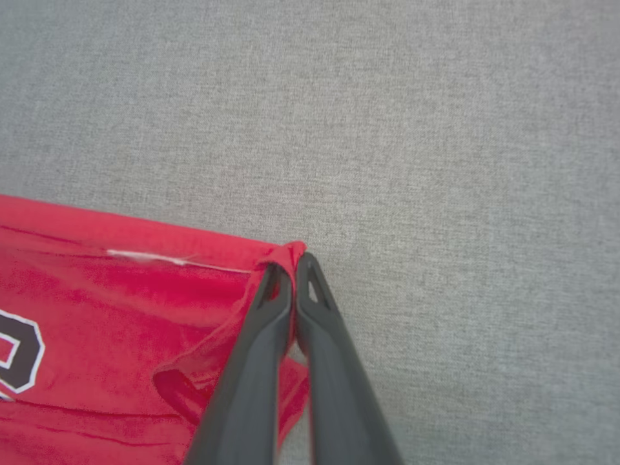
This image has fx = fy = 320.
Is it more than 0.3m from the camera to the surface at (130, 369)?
nope

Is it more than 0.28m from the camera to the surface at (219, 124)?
nope

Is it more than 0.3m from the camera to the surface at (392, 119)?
nope

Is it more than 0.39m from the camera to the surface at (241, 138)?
nope

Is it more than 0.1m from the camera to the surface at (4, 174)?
yep

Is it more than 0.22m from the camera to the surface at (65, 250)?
nope

